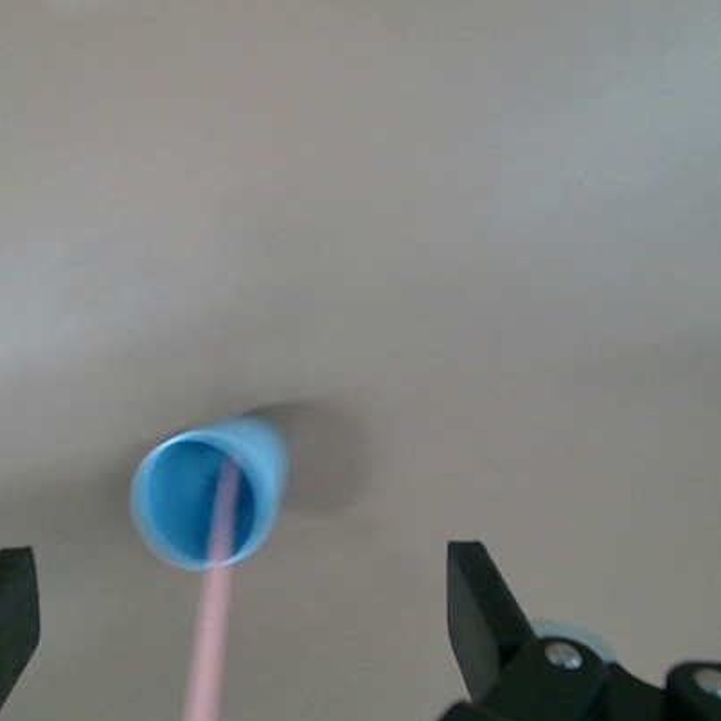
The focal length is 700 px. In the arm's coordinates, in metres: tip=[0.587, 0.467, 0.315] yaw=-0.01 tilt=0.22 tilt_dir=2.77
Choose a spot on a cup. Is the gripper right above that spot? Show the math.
Cup: pixel (193, 480)
Spot straight below the gripper: (367, 372)
Error right in the image ≈ -0.112 m
Error up in the image ≈ -0.068 m
Image right, in the arm's axes = (cos(yaw), sin(yaw)) = (cos(-0.01), sin(-0.01)) = (1.000, -0.010)
Image up, in the arm's axes = (-sin(yaw), cos(yaw)) = (0.010, 1.000)
Move = error right × image right + error up × image up = -0.112 × (1.000, -0.010) + (-0.068) × (0.010, 1.000) = (-0.113, -0.067) m
Target = tip + move = (0.587, 0.467) + (-0.113, -0.067) = (0.474, 0.400) m
Length of the move = √((-0.113)² + (-0.067)²) = 0.131 m
Lined up (within 0.02 m)? 0.131 ≥ 0.02, so no
